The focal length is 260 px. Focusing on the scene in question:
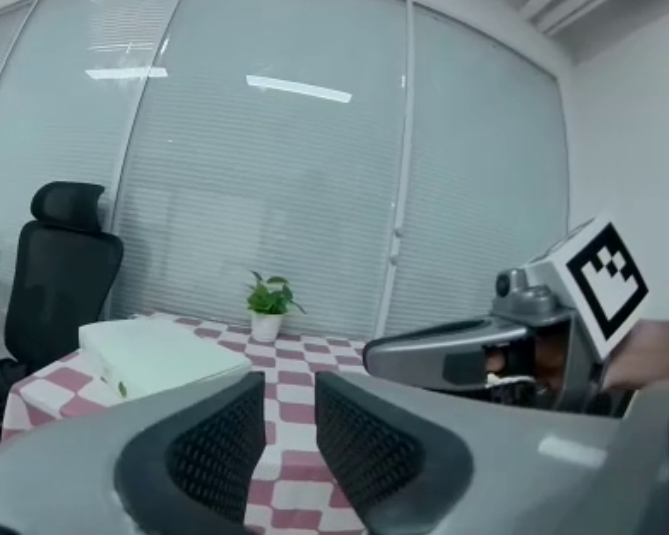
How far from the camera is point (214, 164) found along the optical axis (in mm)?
832

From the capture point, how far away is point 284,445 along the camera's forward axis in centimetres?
36.9

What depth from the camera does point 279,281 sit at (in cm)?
84.5

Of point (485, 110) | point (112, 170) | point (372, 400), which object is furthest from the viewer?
point (485, 110)

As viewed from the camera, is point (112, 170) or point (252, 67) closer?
point (112, 170)

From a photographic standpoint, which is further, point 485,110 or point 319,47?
point 485,110

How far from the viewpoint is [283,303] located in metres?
0.816

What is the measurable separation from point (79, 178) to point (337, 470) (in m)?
1.246

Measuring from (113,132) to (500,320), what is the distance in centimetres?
124.8

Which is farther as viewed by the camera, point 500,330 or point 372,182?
point 372,182

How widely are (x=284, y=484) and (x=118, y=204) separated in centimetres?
103.1

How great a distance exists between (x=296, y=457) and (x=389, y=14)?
163.7cm

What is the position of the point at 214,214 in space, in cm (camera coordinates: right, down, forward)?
(-42.9, -19.0, 84.9)

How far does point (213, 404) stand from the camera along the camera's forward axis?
0.069 metres

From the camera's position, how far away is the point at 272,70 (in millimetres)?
839

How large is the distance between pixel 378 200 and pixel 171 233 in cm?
79.1

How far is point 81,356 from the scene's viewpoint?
1.278 feet

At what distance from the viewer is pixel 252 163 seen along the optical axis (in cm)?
86.1

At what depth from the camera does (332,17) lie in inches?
34.16

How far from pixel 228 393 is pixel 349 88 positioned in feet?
3.732

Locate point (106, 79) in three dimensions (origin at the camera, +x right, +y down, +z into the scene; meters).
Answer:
(-0.935, -0.800, 0.664)

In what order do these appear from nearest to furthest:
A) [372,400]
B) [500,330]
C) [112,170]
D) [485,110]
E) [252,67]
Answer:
[372,400] < [500,330] < [112,170] < [252,67] < [485,110]

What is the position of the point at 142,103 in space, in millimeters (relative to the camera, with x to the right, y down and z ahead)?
(-742, -655, 731)
